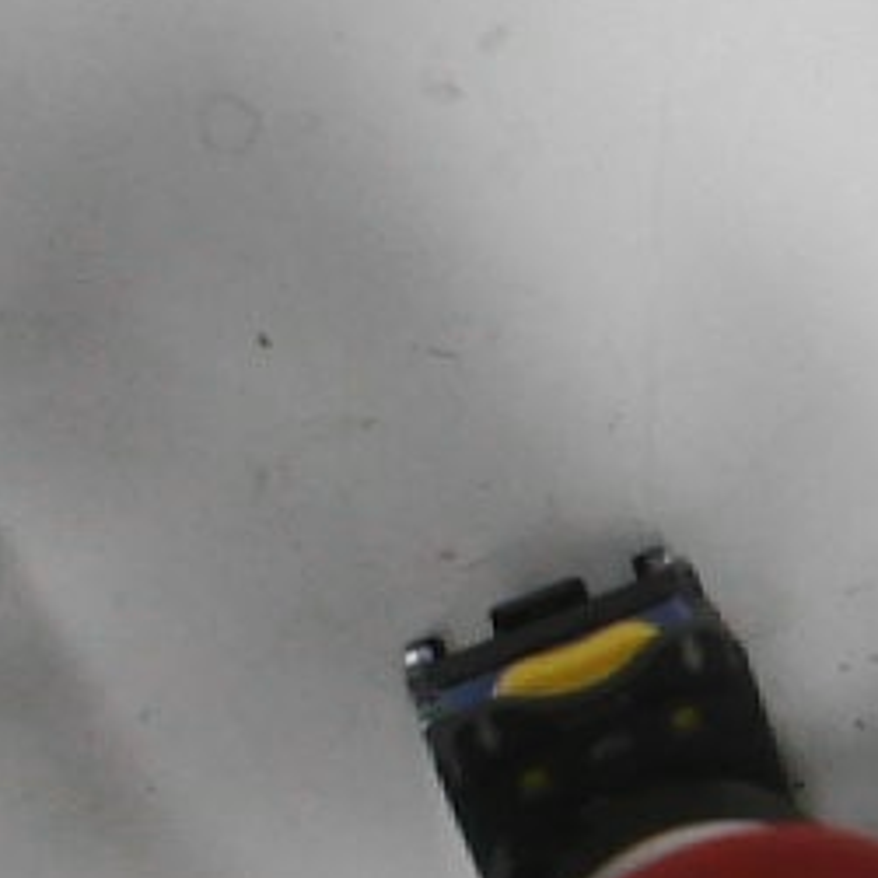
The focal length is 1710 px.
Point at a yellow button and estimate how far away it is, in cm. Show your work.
Position in the image: (582, 662)
Opposite edges: (502, 695), (658, 633)
Size in the image = √((658 - 502)² + (695 - 633)²) = 168 px
True size ≈ 1.4 cm
Distance = focal length · true size / size in the image = 1710 · 1.4 / 168 = 14.2 cm
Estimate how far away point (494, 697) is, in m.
0.14
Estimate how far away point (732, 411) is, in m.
0.18
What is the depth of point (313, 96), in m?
0.16
